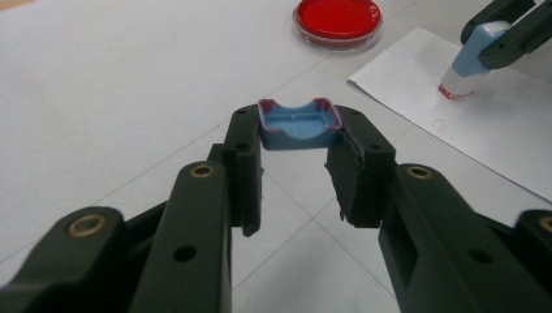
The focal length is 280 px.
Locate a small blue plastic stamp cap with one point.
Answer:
(298, 121)

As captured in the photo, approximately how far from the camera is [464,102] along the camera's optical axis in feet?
0.68

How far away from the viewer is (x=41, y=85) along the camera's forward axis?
0.750 feet

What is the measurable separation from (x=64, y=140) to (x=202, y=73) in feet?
0.36

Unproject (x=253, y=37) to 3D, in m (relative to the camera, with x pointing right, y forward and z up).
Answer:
(-0.021, 0.260, 0.110)

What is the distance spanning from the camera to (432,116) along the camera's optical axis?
0.20 m

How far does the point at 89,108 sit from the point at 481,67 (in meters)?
0.28

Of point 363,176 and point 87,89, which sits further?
point 87,89

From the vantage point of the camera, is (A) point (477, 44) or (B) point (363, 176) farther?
(A) point (477, 44)

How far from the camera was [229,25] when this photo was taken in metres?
0.27

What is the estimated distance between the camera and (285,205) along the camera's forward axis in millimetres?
163

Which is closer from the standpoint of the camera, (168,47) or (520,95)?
(520,95)

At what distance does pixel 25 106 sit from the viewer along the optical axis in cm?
21.5

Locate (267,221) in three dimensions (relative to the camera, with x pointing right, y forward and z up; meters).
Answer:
(-0.005, 0.158, -0.036)

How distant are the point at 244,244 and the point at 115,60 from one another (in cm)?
20.4

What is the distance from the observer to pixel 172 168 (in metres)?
0.18

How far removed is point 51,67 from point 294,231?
9.94 inches

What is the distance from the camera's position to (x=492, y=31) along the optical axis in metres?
0.17
